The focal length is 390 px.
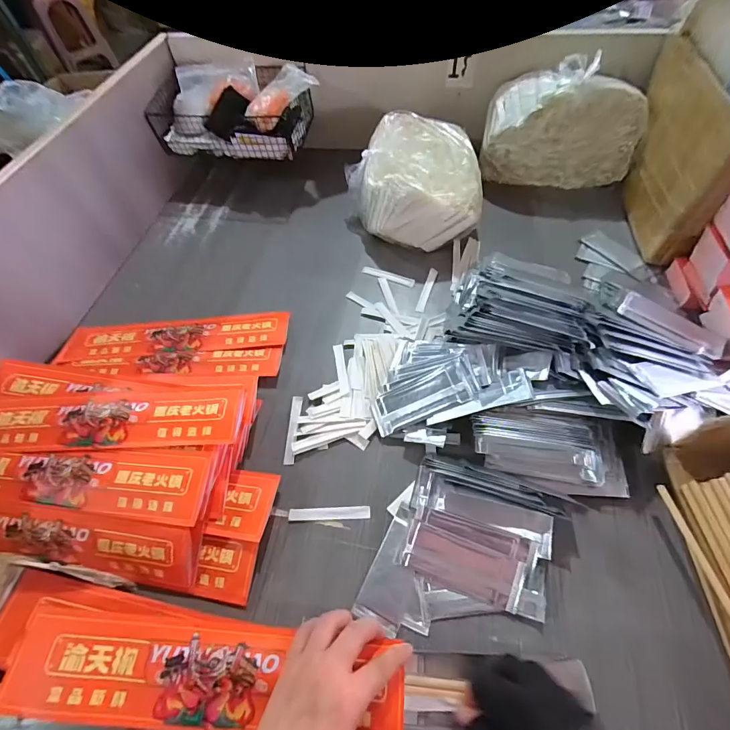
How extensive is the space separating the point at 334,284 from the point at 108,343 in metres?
0.355

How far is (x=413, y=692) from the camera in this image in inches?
13.00

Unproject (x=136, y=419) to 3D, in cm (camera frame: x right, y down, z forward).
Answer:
(-26.2, 6.3, 44.7)

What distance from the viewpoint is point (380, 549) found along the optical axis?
16.46 inches

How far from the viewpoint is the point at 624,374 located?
0.429 metres

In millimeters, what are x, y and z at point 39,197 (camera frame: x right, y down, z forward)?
(-450, -232, 539)

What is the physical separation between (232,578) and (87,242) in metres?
0.560

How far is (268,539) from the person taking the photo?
43.4 centimetres

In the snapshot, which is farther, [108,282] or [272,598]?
[108,282]

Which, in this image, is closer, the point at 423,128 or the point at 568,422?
the point at 568,422

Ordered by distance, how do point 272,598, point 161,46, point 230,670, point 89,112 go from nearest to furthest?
point 230,670
point 272,598
point 89,112
point 161,46

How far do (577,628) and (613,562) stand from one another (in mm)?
79

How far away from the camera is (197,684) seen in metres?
0.330

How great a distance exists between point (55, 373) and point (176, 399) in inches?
7.07

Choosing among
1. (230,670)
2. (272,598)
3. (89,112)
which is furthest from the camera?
(89,112)

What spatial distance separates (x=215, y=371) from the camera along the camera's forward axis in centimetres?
53.9

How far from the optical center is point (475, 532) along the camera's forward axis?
398mm

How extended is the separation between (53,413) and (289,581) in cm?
33.8

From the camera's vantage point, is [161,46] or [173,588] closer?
[173,588]

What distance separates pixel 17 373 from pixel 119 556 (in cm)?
27.6

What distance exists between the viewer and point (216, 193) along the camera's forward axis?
30.55 inches

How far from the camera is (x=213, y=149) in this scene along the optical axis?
28.77 inches

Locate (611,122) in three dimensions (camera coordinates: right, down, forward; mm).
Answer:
(410, -403, 646)
